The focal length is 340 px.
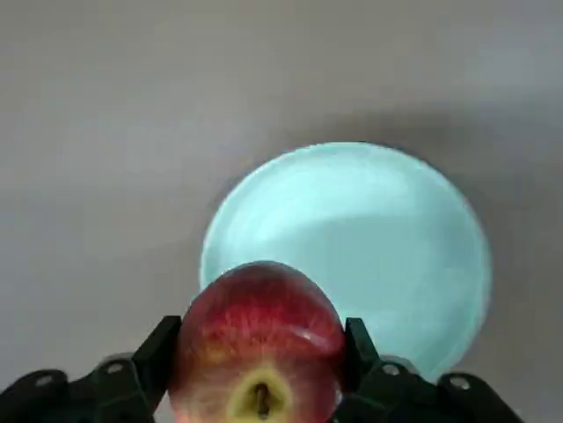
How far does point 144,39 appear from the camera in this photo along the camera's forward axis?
0.240m

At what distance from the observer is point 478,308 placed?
0.784 ft

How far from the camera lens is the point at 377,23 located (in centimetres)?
22.5

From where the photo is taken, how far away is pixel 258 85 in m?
0.240

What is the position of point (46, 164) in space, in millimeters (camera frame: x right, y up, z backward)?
(-186, 41, -265)

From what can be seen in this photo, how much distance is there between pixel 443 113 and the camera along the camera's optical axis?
0.233 meters

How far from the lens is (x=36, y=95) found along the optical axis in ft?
0.837

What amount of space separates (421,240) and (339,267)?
2.42 inches

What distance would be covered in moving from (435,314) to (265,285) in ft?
0.585

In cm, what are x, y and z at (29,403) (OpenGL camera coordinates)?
(-6.5, -4.8, -8.7)

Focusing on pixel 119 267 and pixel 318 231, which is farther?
pixel 119 267

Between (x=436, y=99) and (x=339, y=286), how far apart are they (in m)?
0.149

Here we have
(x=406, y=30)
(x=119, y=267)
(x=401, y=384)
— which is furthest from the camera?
(x=119, y=267)

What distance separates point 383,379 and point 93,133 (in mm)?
260

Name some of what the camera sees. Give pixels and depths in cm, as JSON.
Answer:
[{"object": "red apple", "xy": [259, 348], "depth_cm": 11.4}]

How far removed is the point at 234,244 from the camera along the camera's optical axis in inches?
9.86

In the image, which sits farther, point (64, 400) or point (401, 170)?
point (401, 170)

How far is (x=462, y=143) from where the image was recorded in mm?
236
